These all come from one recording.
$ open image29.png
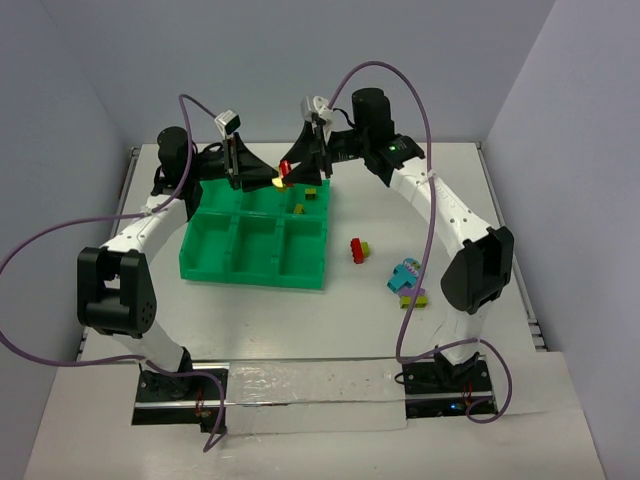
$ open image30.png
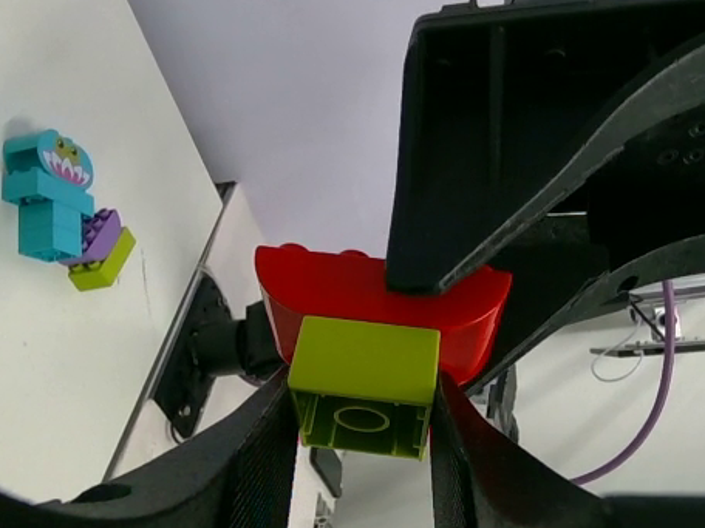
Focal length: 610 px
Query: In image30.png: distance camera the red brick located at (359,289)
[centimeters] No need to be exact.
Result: 14 centimeters
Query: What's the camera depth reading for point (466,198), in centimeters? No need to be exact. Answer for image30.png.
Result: 14 centimeters
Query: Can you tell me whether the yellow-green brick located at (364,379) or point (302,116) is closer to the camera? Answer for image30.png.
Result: The yellow-green brick located at (364,379)
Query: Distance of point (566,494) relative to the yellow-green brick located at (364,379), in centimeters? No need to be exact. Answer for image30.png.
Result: 6 centimeters
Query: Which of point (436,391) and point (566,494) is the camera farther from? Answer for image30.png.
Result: Point (436,391)
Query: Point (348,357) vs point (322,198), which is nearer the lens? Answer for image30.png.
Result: Point (348,357)
